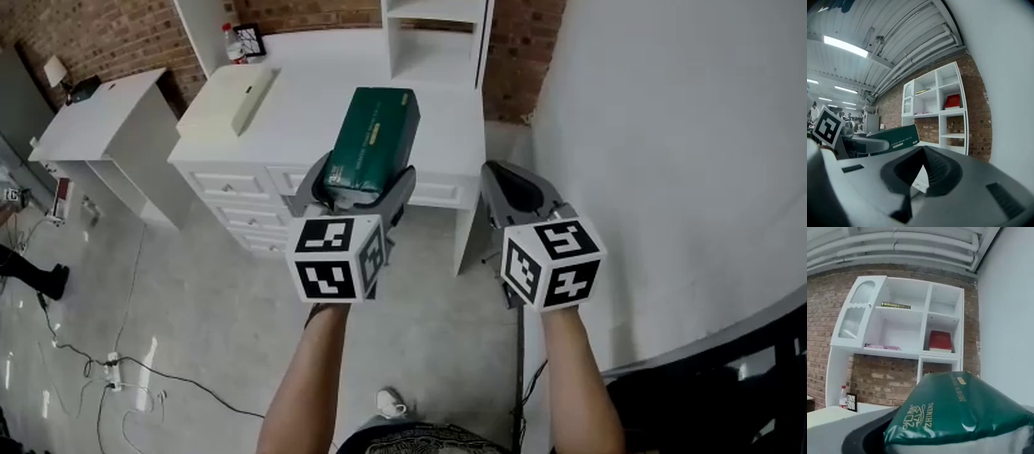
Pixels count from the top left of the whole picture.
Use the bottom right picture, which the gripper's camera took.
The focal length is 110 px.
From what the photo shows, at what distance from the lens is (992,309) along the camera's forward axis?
90.5 cm

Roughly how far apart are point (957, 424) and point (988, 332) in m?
1.078

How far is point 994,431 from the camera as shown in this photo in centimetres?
4.4

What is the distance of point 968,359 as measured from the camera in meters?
0.996

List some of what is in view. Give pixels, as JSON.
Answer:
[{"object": "pack", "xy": [951, 407]}]

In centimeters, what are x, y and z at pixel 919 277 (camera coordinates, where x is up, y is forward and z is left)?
(82.7, 137.2, 5.5)

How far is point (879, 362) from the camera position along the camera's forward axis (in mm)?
1035

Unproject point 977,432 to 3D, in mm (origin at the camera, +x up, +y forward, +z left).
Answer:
(-60, 47, -32)

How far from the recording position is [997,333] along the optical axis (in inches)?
30.16

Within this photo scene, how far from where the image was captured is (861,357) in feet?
3.482

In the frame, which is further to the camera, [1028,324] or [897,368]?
[897,368]

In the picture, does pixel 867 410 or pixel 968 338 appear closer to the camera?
pixel 867 410

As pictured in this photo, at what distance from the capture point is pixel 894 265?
147.3 cm

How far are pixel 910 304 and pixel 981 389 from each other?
114.6 centimetres

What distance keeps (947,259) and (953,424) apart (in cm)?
166.5

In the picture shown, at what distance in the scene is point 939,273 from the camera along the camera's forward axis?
4.606 feet

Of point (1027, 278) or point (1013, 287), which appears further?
point (1013, 287)

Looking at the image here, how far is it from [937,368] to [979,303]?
0.981 meters
